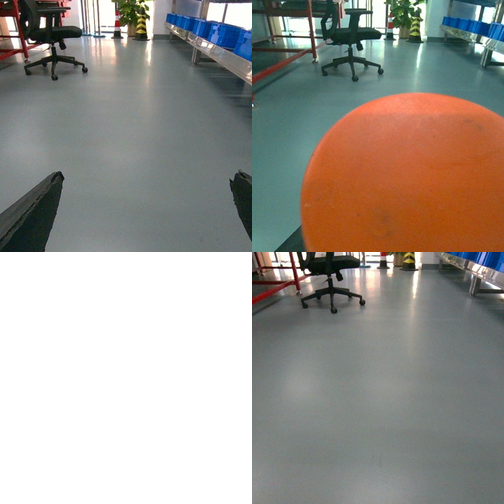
camera depth of the steel shelf carrying blue bins seen at (241, 34): 139 cm
distance camera to the spot at pixel (38, 207): 8 cm
closer one (the spot at pixel (202, 33), the spot at pixel (39, 209)): the spot at pixel (39, 209)
